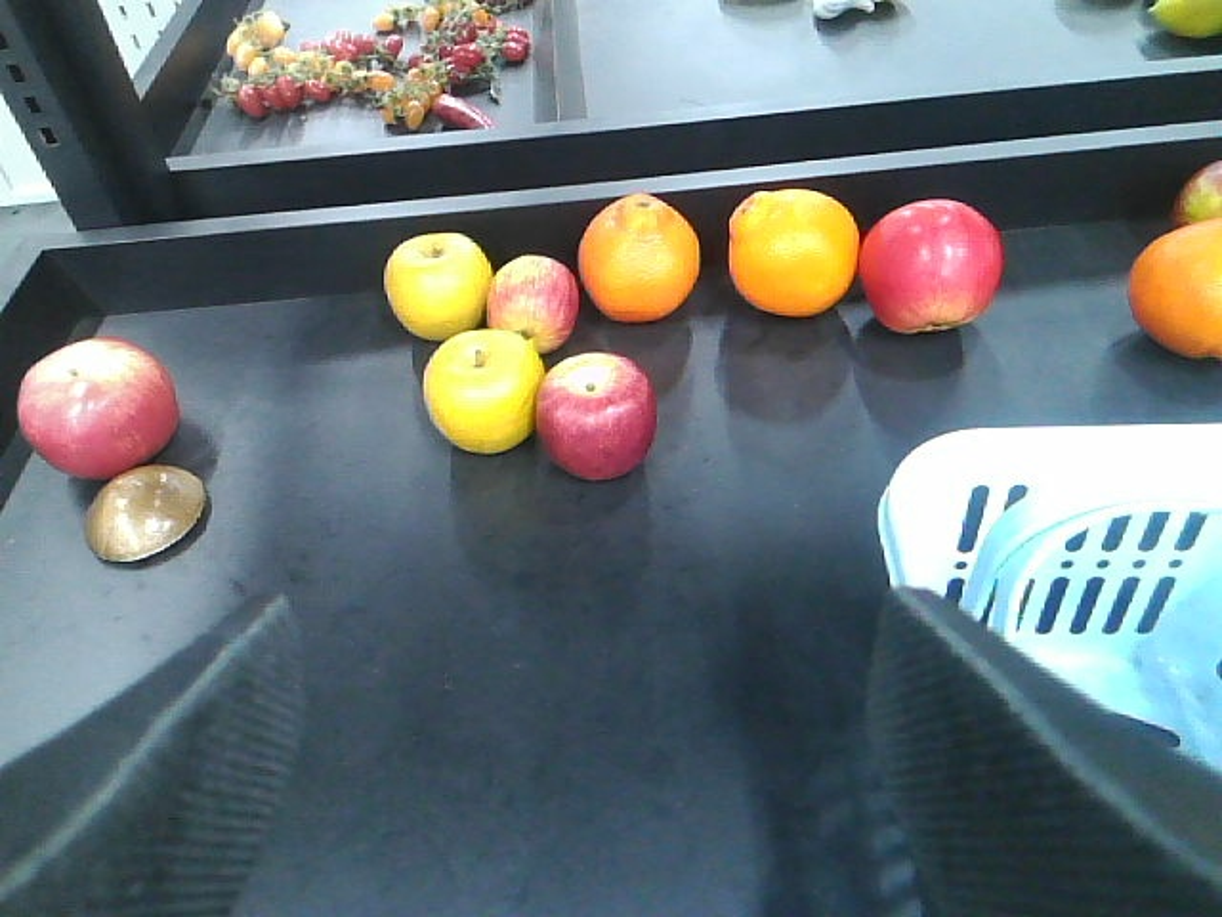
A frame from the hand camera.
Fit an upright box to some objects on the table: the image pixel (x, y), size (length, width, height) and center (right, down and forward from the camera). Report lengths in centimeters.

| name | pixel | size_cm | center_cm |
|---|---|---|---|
| red apple | [596, 411] | [7.3, 6.1, 6.5] | [-0.8, -1.7, 59.7] |
| brown oval object | [144, 511] | [6.8, 4.9, 2.8] | [-29.1, 3.6, 59.6] |

